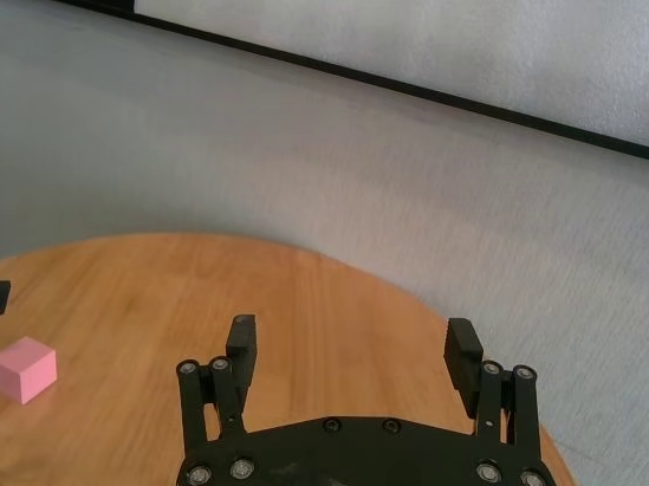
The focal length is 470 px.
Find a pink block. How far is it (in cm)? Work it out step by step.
Position in the image: (23, 368)
Edge pixels: (9, 346), (40, 392)
Apparent size = √((40 − 9)² + (392 − 346)²) = 55 px
Actual size ≈ 4.2 cm
Depth = focal length × actual size / apparent size = 470 × 4.2 / 55 = 35.9 cm
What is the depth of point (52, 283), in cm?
47.4
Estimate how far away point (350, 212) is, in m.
0.60
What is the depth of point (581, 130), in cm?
43.6
